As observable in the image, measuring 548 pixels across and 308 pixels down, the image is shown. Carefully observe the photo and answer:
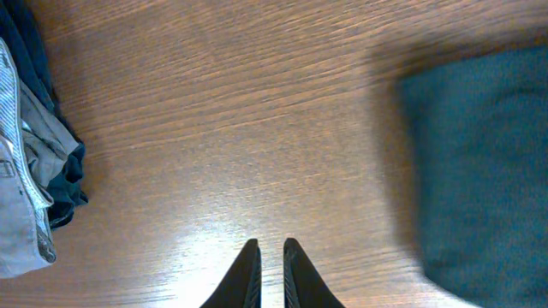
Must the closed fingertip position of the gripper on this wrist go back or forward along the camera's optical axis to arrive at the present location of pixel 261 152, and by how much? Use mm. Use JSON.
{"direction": "forward", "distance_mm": 132}

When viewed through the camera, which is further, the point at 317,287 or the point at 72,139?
the point at 72,139

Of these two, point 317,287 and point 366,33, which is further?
point 366,33

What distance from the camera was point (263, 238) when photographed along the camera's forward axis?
251 mm

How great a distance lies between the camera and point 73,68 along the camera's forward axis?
233 mm

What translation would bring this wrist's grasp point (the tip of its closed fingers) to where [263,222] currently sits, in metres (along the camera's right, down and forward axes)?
(-0.009, 0.027, 0.151)

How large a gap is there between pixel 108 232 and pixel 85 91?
0.462ft

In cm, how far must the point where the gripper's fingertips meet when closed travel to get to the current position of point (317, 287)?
3.5

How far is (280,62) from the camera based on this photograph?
0.667 feet

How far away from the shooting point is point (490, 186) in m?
0.20

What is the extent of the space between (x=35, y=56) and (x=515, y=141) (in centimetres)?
36.7

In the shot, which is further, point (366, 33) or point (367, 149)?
point (367, 149)

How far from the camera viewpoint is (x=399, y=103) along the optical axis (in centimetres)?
19.7

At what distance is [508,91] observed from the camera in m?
0.18

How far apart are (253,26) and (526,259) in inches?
10.67

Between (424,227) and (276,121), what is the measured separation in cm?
14.5

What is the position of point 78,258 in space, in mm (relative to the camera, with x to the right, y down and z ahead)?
(-215, 114, 301)

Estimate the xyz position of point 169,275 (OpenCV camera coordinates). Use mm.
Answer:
(-109, 124, 285)

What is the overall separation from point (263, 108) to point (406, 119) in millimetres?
106

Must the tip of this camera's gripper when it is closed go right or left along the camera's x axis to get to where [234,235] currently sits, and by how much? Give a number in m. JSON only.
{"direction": "left", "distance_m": 0.036}

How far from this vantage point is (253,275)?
0.07 metres

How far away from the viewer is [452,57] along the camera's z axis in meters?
0.18

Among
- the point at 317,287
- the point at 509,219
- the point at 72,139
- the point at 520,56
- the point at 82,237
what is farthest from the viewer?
the point at 82,237

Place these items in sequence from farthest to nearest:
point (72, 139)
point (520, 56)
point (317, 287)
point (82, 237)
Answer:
1. point (82, 237)
2. point (72, 139)
3. point (520, 56)
4. point (317, 287)

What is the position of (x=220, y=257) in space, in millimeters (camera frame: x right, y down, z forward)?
(-52, 98, 266)

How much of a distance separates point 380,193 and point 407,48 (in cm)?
10.8

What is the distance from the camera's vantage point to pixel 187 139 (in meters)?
0.23
